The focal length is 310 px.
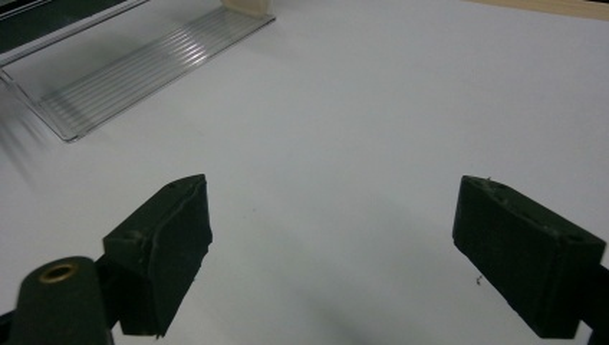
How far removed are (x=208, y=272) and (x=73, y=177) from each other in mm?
144

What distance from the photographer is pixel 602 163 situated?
0.599 ft

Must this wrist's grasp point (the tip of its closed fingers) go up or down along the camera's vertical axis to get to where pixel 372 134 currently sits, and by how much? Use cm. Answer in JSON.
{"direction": "up", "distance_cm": 3.3}

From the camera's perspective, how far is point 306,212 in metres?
0.187

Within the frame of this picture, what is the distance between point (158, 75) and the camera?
30.9cm

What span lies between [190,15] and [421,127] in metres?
0.332

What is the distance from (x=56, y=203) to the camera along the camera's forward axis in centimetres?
21.7

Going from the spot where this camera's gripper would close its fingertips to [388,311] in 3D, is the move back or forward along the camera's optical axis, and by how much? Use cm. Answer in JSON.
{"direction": "forward", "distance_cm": 3.4}

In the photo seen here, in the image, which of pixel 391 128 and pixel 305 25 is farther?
pixel 305 25

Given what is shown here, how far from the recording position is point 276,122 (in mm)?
242

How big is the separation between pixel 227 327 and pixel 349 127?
0.151 m

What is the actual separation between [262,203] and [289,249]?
0.037 m

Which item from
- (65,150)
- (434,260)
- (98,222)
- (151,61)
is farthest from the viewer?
(151,61)

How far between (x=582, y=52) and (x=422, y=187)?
0.640ft

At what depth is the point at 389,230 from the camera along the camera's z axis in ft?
0.566

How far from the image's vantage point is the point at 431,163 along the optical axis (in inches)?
7.83

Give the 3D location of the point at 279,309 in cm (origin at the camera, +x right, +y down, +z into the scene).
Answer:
(-1.2, 6.8, 15.3)

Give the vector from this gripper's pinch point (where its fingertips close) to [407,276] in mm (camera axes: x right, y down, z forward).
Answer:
(43, 46, 43)

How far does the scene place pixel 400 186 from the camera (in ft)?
0.624

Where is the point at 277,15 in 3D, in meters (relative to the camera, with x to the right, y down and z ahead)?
(-0.031, -0.184, 0.366)

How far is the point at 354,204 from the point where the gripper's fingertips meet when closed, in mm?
77

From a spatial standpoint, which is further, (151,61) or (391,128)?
(151,61)

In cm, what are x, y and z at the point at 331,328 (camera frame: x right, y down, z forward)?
(1.3, 7.3, 14.5)

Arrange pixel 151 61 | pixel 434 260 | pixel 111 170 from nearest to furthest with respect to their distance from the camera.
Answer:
pixel 434 260 → pixel 111 170 → pixel 151 61

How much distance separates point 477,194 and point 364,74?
0.207 m

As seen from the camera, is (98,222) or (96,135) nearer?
(98,222)

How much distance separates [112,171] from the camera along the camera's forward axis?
0.756ft
